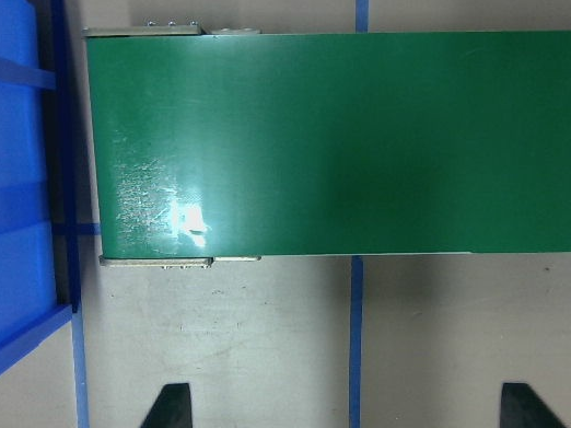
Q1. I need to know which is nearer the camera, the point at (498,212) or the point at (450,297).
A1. The point at (498,212)

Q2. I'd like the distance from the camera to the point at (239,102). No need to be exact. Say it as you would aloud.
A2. Three hundred fifty-seven millimetres

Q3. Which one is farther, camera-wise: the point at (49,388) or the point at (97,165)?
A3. The point at (49,388)

